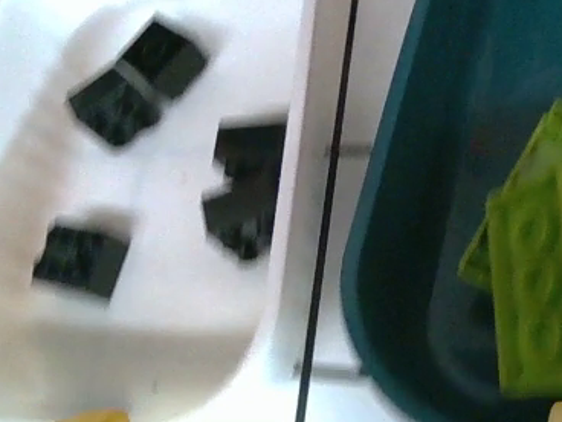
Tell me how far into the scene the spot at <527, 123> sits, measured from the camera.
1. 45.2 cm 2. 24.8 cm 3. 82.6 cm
2.
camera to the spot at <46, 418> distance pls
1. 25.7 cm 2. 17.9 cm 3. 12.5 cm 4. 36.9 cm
1.
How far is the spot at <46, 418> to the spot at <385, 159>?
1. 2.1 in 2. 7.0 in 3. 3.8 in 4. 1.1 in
2.
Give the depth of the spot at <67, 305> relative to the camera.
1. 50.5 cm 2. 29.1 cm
2.
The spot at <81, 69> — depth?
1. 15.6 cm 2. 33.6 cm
2.
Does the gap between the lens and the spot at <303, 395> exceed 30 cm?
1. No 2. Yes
1.
